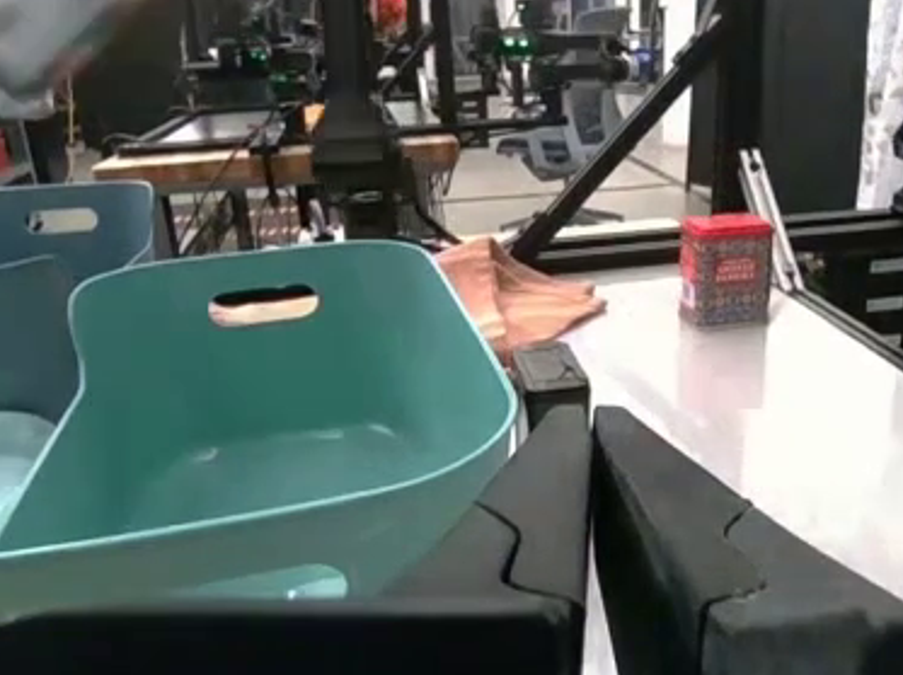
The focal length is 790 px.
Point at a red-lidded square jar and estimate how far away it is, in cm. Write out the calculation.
Position in the image: (725, 240)
Opposite edges: (726, 216), (726, 325)
Size in the image = 325 − 216 = 109 px
True size ≈ 8.8 cm
Distance = focal length × true size / size in the image = 790 × 8.8 / 109 = 63.8 cm
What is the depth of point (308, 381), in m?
0.466
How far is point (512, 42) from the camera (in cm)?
197.1
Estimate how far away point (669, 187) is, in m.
4.613
